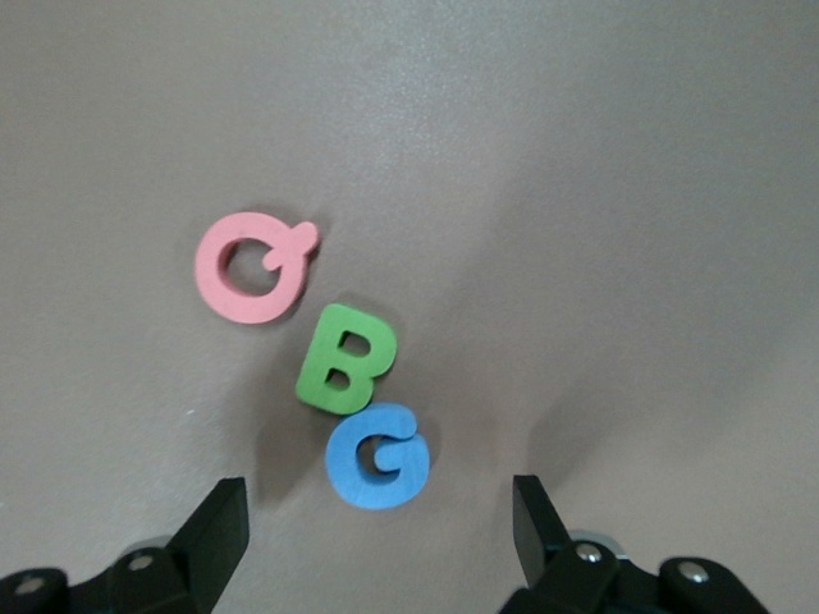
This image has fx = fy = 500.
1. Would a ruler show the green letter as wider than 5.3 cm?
No
